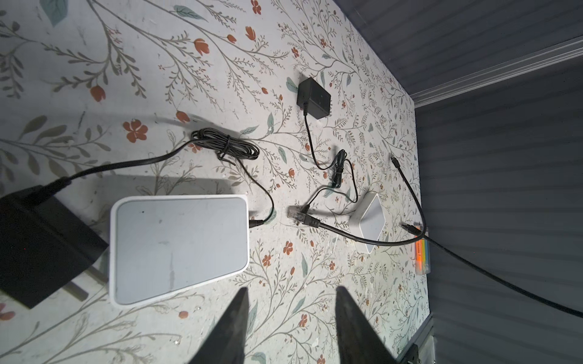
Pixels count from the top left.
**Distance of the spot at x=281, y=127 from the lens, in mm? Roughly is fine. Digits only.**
277

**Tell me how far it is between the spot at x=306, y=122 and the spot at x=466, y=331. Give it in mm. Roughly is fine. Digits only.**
822

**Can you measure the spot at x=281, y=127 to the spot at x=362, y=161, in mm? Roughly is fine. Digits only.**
229

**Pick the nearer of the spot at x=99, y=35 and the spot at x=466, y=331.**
spot at x=99, y=35

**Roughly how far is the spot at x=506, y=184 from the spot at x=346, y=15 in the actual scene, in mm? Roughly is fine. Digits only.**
648

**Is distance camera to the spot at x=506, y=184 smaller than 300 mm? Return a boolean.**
false

